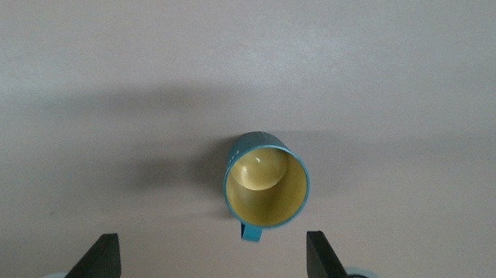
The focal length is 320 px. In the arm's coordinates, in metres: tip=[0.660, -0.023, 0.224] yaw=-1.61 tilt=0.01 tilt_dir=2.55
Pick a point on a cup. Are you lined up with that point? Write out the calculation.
Cup: pixel (267, 180)
Going straight down, the gripper lands at: (225, 147)
Offset right in the picture ≈ 0.051 m
Offset up in the picture ≈ -0.042 m
Picture right, in the arm's axes = (cos(yaw), sin(yaw)) = (cos(-1.61), sin(-1.61)) = (-0.039, -0.999)
Picture up, in the arm's axes = (-sin(yaw), cos(yaw)) = (0.999, -0.039)
Move = offset right × picture right + offset up × picture up = 0.051 × (-0.039, -0.999) + (-0.042) × (0.999, -0.039) = (-0.044, -0.049) m
New position = tip + move = (0.660, -0.023) + (-0.044, -0.049) = (0.616, -0.072) m
Distance to move = √((-0.044)² + (-0.049)²) = 0.066 m
Lined up (within 0.02 m)? 0.066 ≥ 0.02, so no
